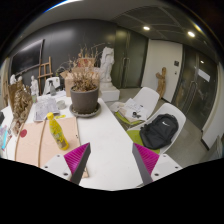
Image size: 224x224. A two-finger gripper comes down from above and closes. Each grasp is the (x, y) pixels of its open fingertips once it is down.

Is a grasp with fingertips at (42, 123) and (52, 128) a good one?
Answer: No

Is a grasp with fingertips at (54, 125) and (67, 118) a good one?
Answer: No

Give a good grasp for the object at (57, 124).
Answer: [[45, 125], [58, 116]]

